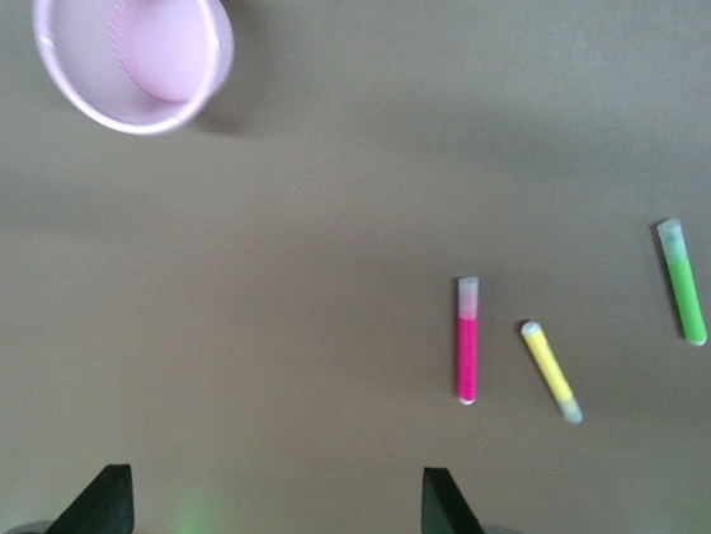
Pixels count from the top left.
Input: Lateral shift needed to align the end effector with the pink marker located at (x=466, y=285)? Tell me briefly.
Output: 14.5 cm to the right.
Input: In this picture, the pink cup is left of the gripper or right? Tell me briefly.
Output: Confirmed: left.
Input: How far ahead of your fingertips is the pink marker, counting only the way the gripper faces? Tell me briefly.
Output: Approx. 26.1 cm.
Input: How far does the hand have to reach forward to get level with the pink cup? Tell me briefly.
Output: Something like 18.8 cm.
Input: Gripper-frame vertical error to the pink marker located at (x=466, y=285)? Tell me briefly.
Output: Move 6.1 cm up.
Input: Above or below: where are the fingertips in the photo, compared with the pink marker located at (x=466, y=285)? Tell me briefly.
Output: In the photo, the fingertips are below the pink marker located at (x=466, y=285).
